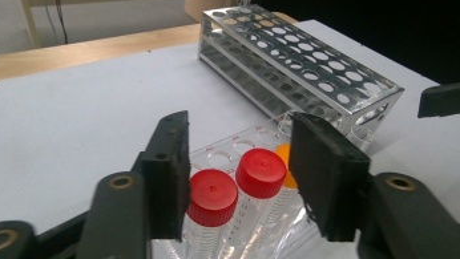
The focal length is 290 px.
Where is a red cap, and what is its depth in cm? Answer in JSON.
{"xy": [214, 194], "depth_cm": 11.0}
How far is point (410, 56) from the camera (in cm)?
100.4
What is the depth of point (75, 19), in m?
2.06
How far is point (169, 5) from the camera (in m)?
2.47
